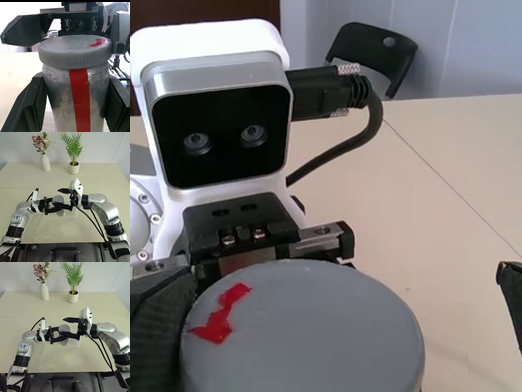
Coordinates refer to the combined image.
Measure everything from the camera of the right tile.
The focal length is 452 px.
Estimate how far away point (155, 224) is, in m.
0.223
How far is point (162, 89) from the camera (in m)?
0.119
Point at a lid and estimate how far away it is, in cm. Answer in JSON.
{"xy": [300, 350], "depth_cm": 8.2}
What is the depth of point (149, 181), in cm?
21.5
